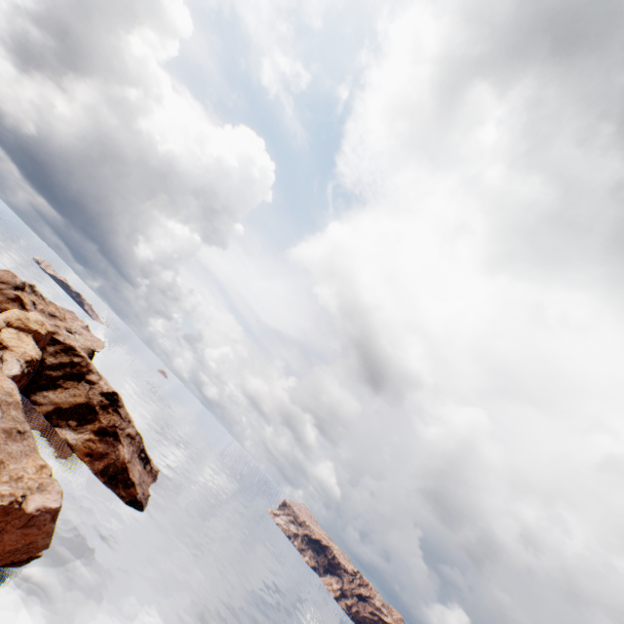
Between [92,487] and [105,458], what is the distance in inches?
251

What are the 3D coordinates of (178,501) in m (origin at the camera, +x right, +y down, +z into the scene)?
(-32.07, 45.70, 75.19)

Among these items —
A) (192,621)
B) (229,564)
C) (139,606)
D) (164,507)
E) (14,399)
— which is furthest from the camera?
(229,564)

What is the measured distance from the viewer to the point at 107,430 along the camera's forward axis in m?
57.3

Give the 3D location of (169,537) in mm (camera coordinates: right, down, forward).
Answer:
(-26281, 41530, 57406)

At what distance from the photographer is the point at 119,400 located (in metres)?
61.3

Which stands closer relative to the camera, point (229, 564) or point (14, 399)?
point (14, 399)

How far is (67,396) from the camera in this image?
56.8 m

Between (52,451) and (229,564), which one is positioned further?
(229,564)

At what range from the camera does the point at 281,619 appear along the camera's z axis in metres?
71.3

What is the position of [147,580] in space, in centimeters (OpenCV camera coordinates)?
(-2259, 3694, 4291)

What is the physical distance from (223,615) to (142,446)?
34.2m

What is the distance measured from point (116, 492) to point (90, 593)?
886 inches

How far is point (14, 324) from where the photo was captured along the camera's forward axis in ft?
159

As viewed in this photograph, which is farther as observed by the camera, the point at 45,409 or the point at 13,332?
the point at 45,409

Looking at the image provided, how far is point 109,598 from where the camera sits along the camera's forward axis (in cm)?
3509

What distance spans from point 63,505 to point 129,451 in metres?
18.1

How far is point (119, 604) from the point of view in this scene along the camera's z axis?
35500mm

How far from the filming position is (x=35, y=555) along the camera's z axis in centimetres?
2831

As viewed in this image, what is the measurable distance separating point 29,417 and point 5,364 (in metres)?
11.5

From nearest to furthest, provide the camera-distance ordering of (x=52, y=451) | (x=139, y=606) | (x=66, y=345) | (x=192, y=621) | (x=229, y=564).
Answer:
1. (x=139, y=606)
2. (x=192, y=621)
3. (x=52, y=451)
4. (x=66, y=345)
5. (x=229, y=564)

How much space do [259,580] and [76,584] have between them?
6233cm

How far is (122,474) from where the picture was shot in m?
55.2
